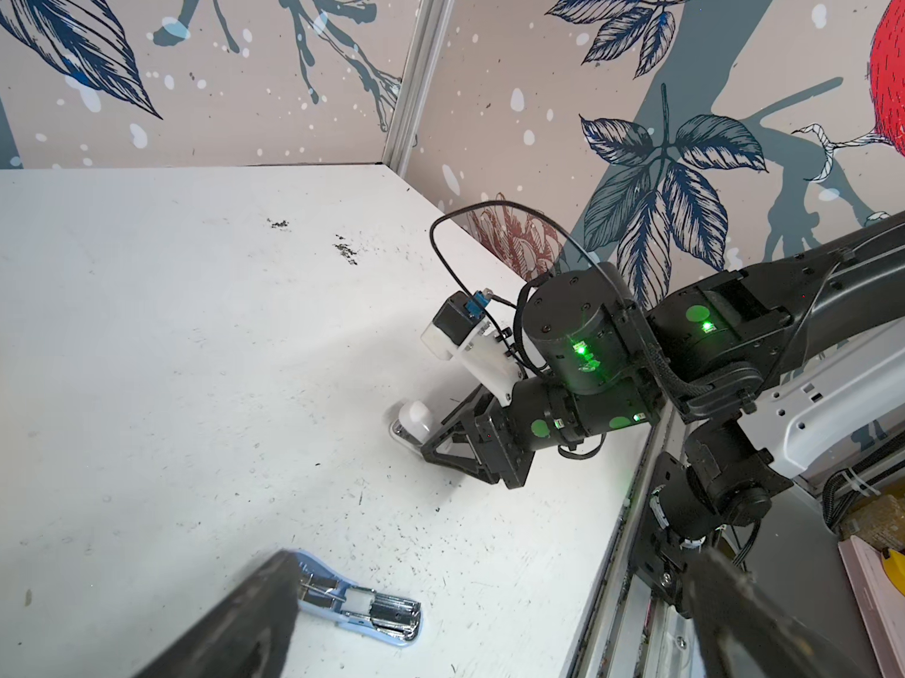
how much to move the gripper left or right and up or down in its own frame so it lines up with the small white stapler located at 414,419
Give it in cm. It's 7.3 cm to the left and 15.0 cm down.
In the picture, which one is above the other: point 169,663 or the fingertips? The fingertips appear above point 169,663 in the picture.
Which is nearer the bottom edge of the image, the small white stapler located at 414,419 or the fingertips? The fingertips are nearer the bottom of the image than the small white stapler located at 414,419.
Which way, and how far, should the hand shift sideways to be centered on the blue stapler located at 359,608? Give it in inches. Close to 3.5 in to the left.
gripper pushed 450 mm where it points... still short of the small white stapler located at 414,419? nope
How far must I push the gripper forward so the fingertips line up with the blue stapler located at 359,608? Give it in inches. Looks like 4.2 in.
